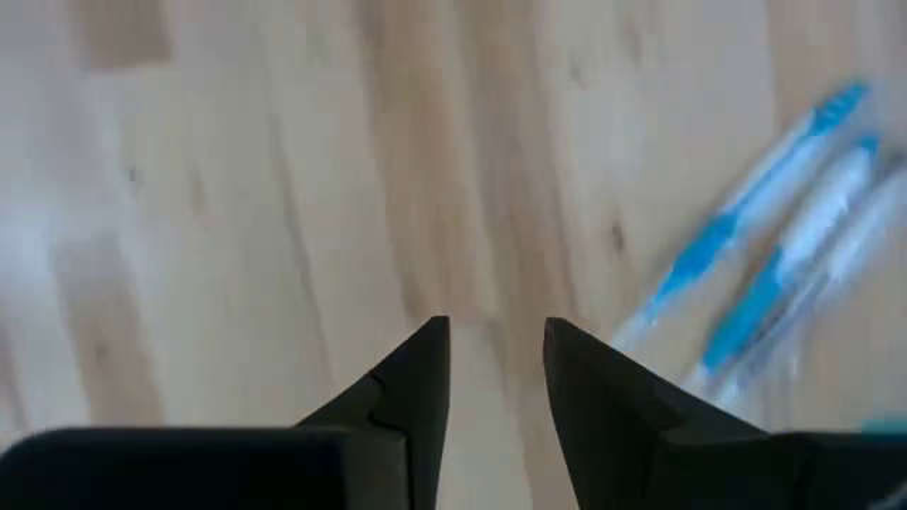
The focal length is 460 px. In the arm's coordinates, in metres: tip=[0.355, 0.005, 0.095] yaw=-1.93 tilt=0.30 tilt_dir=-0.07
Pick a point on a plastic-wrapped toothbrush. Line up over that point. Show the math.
Plastic-wrapped toothbrush: at (848, 177)
Going straight down, the gripper lands at: (496, 279)
Gap right in the image ≈ 0.146 m
Gap up in the image ≈ 0.046 m
Image right, in the arm's axes = (cos(yaw), sin(yaw)) = (cos(-1.93), sin(-1.93)) = (-0.352, -0.936)
Image up, in the arm's axes = (-sin(yaw), cos(yaw)) = (0.936, -0.352)
Move = gap right · image right + gap up · image up = 0.146 · (-0.352, -0.936) + 0.046 · (0.936, -0.352) = (-0.008, -0.153) m
Target = tip + move = (0.355, 0.005) + (-0.008, -0.153) = (0.347, -0.148) m
Distance to move = √((-0.008)² + (-0.153)²) = 0.153 m
Lined up before moving (within 0.02 m)? 0.153 ≥ 0.02, so no
